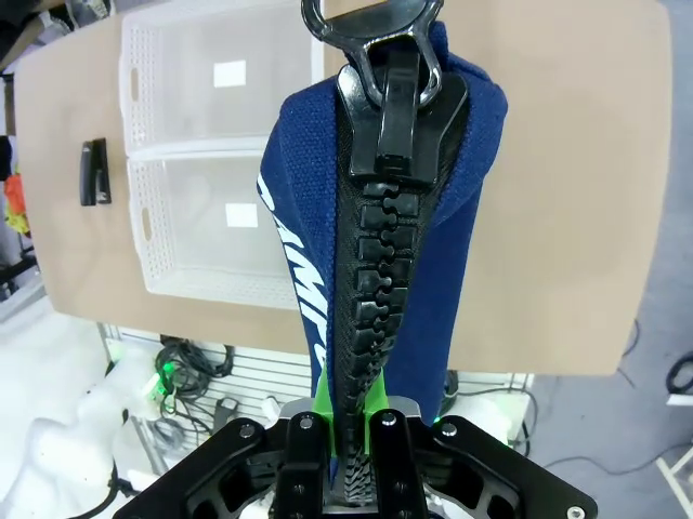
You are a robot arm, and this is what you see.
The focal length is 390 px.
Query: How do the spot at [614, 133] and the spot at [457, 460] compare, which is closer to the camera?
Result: the spot at [457, 460]
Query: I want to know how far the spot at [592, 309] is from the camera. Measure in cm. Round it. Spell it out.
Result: fifty-two centimetres
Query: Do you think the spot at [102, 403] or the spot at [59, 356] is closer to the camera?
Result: the spot at [102, 403]
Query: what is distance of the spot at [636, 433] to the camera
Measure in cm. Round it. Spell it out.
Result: one hundred sixty-four centimetres
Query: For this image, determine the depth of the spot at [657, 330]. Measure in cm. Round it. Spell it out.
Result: one hundred forty-two centimetres
